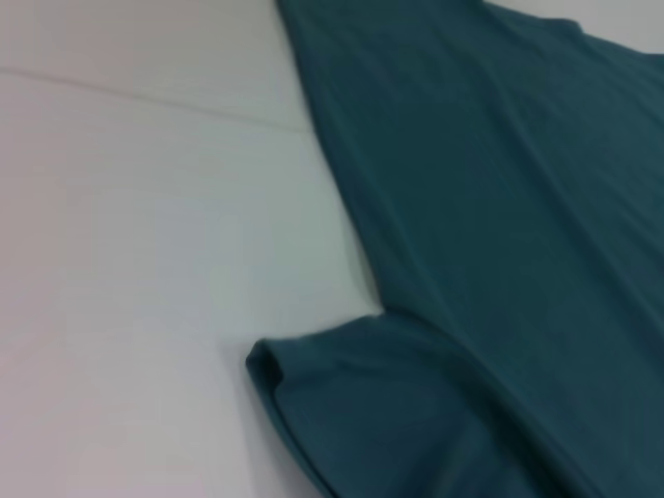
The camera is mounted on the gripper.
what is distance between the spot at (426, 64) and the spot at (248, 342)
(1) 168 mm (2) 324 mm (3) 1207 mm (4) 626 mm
(2)
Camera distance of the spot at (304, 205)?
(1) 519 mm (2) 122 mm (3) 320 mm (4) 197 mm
(3)
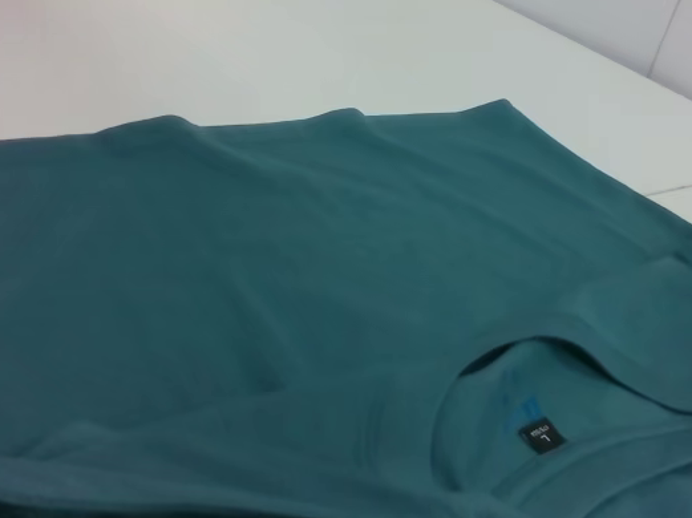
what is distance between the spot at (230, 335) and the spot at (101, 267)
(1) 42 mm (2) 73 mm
(2)
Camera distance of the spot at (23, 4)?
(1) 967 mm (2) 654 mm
(2)
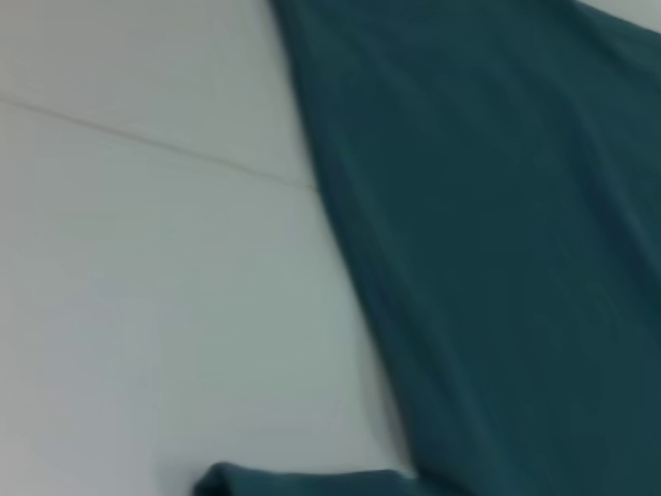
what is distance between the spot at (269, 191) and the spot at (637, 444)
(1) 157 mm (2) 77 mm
(1)
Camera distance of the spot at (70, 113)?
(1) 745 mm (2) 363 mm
(2)
